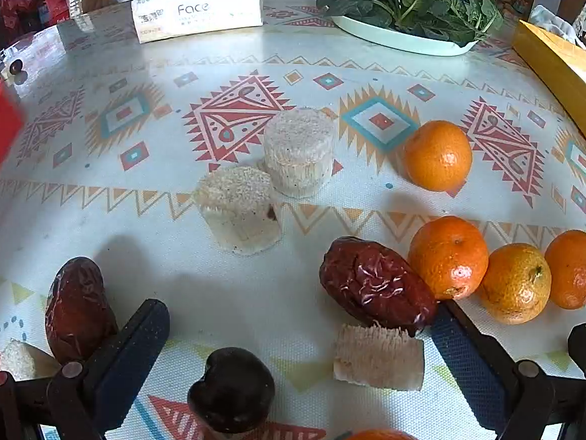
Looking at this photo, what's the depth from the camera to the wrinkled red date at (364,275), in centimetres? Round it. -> The camera is 10 cm from the wrinkled red date at (364,275).
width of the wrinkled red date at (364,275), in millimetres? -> I'd put it at 26 mm.
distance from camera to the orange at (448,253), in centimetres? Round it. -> About 10 cm.
